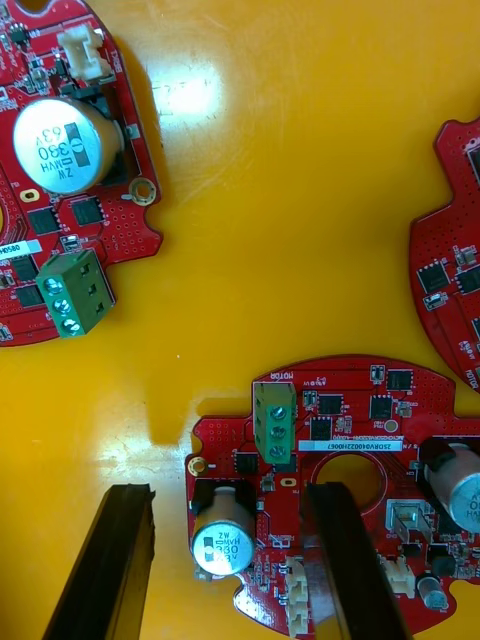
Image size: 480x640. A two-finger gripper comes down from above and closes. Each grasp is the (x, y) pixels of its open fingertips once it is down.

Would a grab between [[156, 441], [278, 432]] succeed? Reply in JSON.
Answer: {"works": false, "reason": "misses"}

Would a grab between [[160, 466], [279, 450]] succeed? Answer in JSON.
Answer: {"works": false, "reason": "slips"}

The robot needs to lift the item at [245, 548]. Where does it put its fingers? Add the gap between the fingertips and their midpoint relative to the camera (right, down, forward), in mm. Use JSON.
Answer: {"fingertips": [[151, 501], [294, 517]], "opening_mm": 40, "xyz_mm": [-2, 56, 110]}

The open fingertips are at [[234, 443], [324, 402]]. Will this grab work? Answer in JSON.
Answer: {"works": true}

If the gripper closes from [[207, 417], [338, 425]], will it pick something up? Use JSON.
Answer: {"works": true}

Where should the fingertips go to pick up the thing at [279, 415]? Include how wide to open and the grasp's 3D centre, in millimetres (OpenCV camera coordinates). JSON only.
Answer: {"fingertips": [[212, 413], [333, 417]], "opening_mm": 32, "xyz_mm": [11, 28, 104]}

